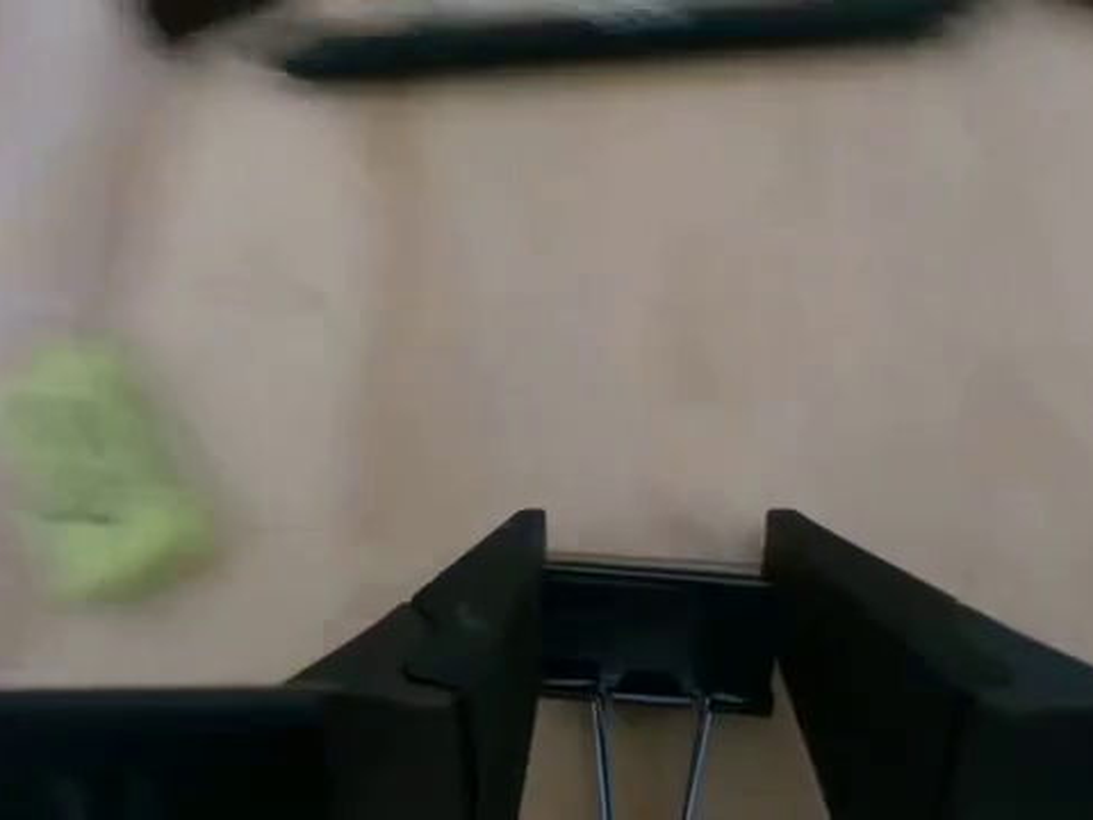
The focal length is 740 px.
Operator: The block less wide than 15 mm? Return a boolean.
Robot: false
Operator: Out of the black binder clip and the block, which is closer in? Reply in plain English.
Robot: That would be the black binder clip.
